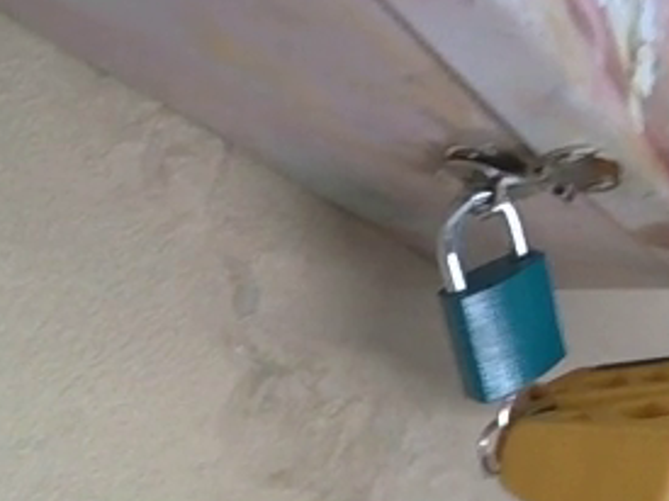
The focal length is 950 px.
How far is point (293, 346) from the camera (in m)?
0.226
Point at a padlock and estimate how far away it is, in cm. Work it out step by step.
Location: (499, 305)
Edges: (472, 194), (520, 388)
Size in the image = √((520 - 472)² + (388 - 194)²) = 200 px
Actual size ≈ 4.2 cm
Distance = focal length · actual size / size in the image = 950 · 4.2 / 200 = 19.9 cm
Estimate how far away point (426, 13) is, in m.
0.134
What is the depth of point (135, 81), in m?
0.180
